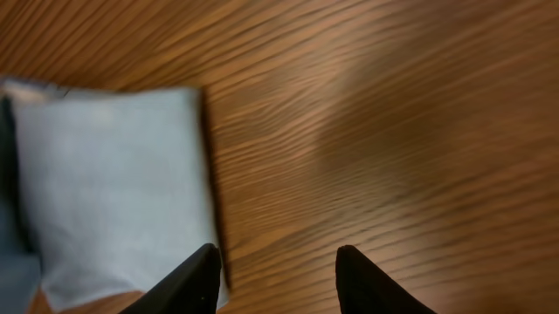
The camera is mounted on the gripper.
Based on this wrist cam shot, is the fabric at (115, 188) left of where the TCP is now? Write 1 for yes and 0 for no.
1

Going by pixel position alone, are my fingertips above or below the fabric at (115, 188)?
In the picture, the fingertips are below the fabric at (115, 188).

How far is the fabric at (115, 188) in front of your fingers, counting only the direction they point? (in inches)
Around 5.2 inches forward.

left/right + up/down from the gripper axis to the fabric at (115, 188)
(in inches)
It's 5.4 inches left and 2.1 inches down.

